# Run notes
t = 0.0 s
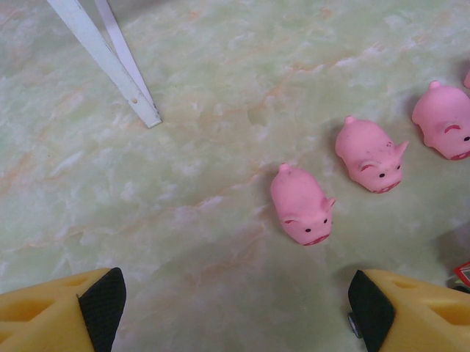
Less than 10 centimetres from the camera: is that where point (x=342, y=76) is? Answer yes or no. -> No.
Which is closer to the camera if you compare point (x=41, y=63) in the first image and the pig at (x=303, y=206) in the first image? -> The pig at (x=303, y=206) in the first image.
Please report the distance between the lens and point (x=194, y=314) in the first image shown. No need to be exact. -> 17 centimetres.
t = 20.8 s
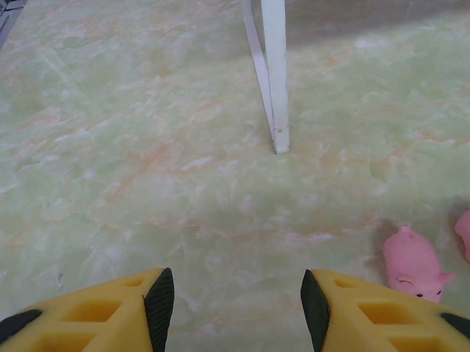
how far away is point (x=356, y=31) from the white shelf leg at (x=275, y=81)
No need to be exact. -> 20 centimetres.
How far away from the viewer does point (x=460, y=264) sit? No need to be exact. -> 19 centimetres.
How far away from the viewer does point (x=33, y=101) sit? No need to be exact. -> 34 centimetres.
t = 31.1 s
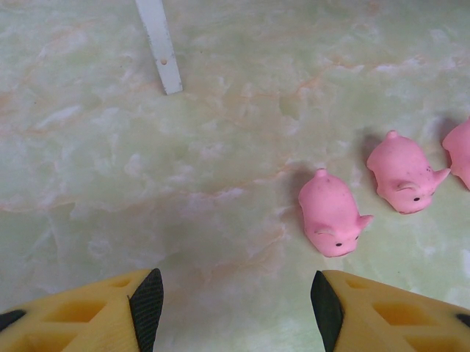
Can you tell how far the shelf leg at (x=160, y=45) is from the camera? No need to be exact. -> 15 centimetres.
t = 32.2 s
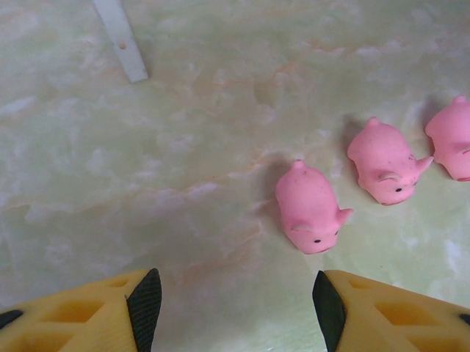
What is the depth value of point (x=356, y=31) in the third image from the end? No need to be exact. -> 32 centimetres.
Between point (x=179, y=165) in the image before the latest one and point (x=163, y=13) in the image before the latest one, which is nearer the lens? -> Point (x=163, y=13) in the image before the latest one.
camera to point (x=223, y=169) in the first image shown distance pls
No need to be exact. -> 21 centimetres.
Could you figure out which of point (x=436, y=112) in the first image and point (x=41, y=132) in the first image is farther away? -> Point (x=41, y=132) in the first image.
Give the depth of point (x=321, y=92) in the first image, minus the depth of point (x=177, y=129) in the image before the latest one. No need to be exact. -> 3 centimetres.
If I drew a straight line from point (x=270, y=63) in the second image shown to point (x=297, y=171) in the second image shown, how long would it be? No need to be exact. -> 10 centimetres.
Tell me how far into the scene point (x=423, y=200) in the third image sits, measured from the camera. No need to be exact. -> 16 centimetres.
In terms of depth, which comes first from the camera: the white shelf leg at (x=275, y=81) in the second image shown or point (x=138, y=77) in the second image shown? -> The white shelf leg at (x=275, y=81) in the second image shown.
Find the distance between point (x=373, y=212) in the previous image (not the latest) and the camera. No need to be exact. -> 18 centimetres.
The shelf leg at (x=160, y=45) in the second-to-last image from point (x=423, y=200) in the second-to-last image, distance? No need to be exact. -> 17 centimetres.
